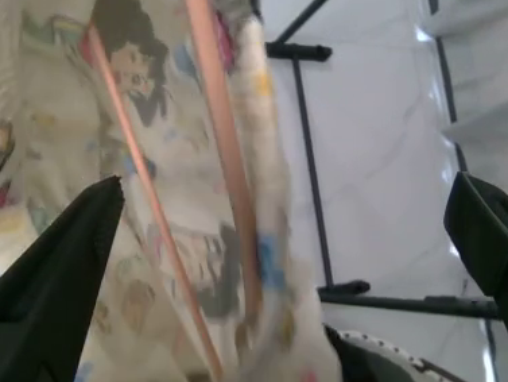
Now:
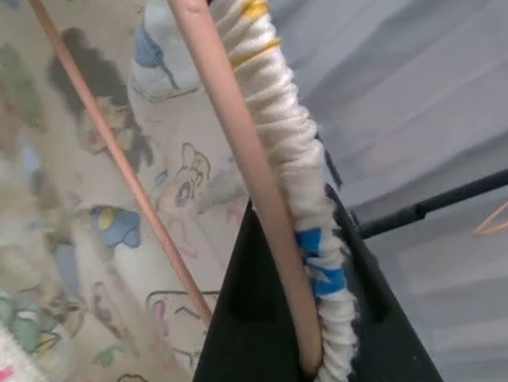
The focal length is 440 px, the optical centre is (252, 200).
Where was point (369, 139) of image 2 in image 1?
out of view
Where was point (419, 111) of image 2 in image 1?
out of view
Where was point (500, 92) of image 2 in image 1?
out of view
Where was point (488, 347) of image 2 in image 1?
out of view
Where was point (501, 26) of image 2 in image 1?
out of view
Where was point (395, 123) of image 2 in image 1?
out of view
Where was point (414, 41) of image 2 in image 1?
out of view
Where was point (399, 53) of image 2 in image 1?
out of view
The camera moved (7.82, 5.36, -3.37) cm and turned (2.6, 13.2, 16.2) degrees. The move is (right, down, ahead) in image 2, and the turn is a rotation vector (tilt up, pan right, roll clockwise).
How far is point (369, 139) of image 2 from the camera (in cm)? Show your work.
Match in image 1: out of view, so can't triangulate
Estimated depth ≈ 154.4 cm
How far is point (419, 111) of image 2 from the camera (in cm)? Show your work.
Match in image 1: out of view, so can't triangulate
Estimated depth ≈ 138.3 cm
